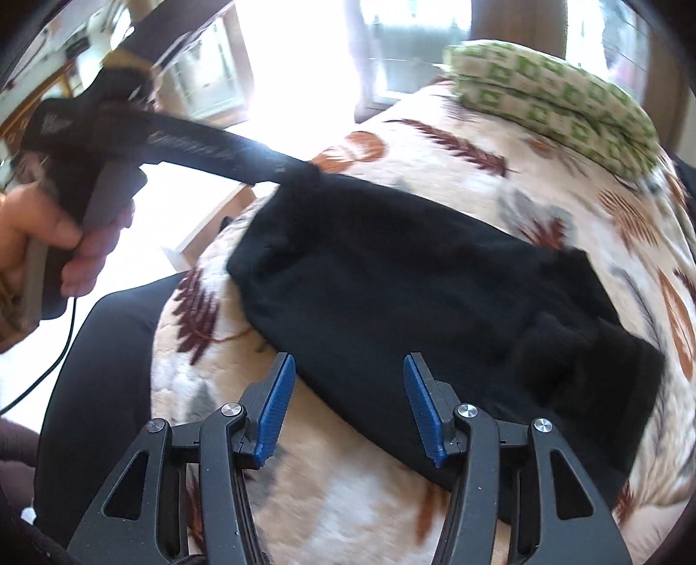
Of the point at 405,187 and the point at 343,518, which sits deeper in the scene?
the point at 405,187
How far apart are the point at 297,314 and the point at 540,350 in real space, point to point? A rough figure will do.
roughly 18 centimetres
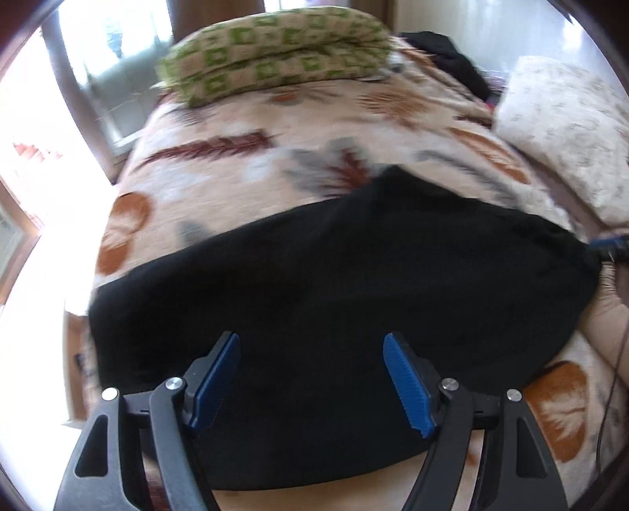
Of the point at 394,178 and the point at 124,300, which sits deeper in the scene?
the point at 394,178
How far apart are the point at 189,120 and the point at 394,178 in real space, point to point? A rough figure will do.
roughly 36 centimetres
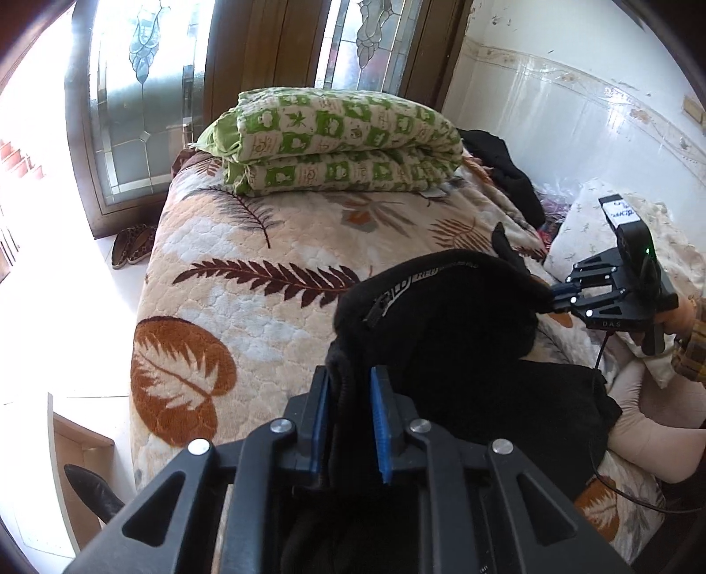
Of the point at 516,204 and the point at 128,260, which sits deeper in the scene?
the point at 128,260
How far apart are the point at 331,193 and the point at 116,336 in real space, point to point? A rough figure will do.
roughly 76 centimetres
